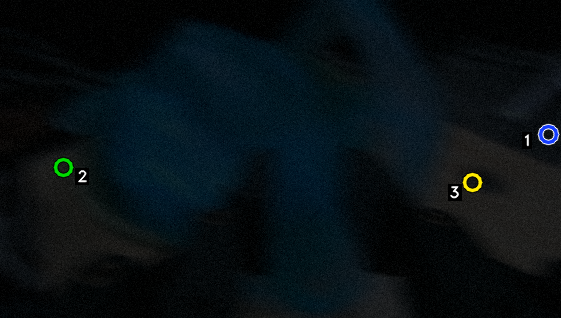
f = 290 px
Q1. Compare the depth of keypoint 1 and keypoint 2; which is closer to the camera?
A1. Keypoint 2 is nearer the lens.

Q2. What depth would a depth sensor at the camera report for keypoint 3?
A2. Depth: 39.0 cm.

